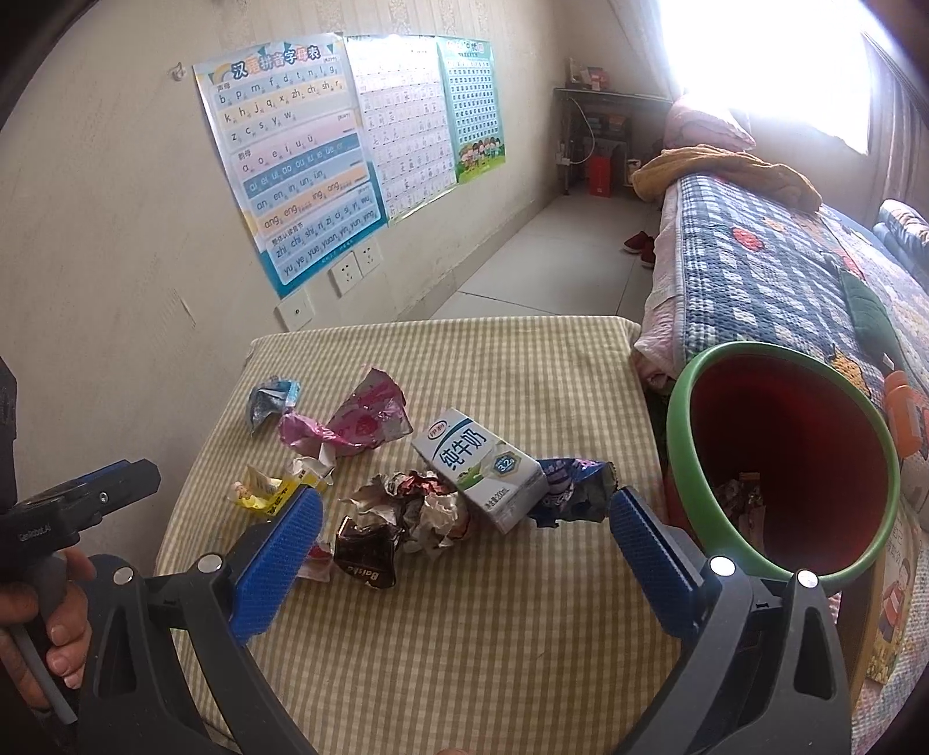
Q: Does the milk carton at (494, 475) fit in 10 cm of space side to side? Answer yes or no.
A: yes
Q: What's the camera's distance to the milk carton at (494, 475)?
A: roughly 0.254 m
